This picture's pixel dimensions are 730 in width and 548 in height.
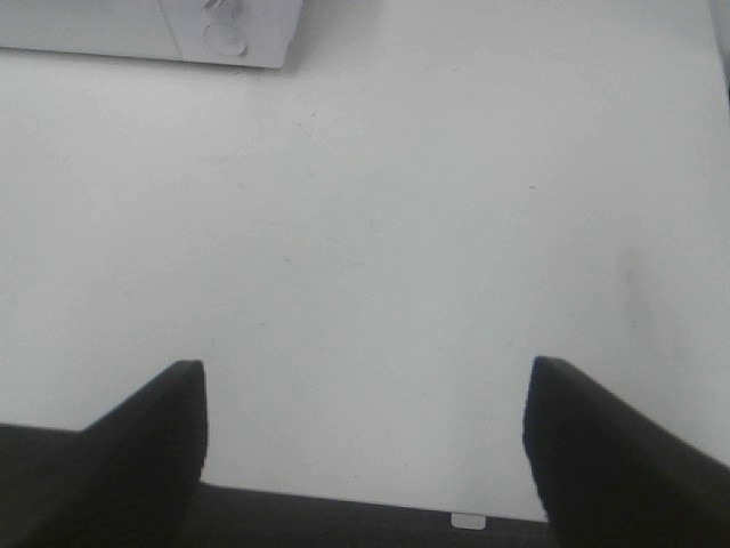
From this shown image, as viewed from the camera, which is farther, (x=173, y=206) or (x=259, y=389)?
(x=173, y=206)

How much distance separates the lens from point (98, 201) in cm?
47.6

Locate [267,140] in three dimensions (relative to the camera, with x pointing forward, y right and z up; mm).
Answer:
(499, -85, 97)

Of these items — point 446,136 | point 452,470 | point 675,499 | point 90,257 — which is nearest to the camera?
point 675,499

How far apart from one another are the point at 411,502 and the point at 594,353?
0.555 ft

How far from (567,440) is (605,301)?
36.4 cm

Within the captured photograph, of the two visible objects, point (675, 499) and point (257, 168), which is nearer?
point (675, 499)

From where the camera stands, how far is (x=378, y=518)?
0.373 metres

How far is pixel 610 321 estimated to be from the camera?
1.401ft

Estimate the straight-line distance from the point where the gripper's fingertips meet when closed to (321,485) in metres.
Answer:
0.288

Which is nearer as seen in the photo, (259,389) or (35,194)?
(259,389)

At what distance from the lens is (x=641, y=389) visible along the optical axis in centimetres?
40.6

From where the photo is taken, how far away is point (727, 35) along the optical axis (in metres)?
0.535

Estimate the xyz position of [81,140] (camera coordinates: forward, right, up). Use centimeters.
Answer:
(50.2, -24.7, 9.7)

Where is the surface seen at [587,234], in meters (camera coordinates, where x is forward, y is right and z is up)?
(0.458, 0.179, 0.013)

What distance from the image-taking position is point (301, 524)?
0.372 m

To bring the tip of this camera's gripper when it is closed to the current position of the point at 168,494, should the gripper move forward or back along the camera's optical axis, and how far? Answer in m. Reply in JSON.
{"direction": "back", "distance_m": 0.021}

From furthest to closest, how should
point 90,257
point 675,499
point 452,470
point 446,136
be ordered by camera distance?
1. point 446,136
2. point 90,257
3. point 452,470
4. point 675,499

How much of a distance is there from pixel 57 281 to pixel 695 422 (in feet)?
1.569

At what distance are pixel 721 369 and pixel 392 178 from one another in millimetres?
283

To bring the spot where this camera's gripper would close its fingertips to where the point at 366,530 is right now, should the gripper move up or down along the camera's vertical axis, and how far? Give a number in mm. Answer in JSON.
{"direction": "down", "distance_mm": 148}

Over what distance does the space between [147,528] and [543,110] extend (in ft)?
1.616

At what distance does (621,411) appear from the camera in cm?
9.5

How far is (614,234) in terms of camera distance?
0.458 metres

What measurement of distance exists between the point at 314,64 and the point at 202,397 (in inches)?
18.33

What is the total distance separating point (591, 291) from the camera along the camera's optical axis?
1.432 feet

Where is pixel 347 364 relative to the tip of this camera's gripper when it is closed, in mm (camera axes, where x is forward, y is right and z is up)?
(292, -12, -51)
